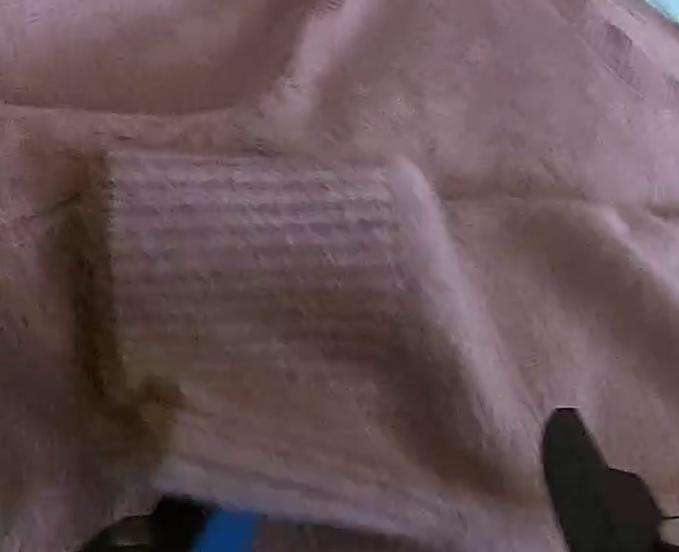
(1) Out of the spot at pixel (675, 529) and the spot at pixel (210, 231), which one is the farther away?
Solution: In this photo, of the spot at pixel (675, 529) and the spot at pixel (210, 231), the more distant one is the spot at pixel (210, 231).
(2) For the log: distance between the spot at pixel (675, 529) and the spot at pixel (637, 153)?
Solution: The distance separating the spot at pixel (675, 529) and the spot at pixel (637, 153) is roughly 8.4 inches.
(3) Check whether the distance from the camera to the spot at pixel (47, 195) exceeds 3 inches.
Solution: yep
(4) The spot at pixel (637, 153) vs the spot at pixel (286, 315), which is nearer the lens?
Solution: Comparing how far the spot at pixel (637, 153) and the spot at pixel (286, 315) are from the camera, the nearer is the spot at pixel (286, 315).
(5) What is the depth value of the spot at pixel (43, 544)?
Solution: Relative to the camera, the spot at pixel (43, 544) sits at a depth of 4.0 inches.
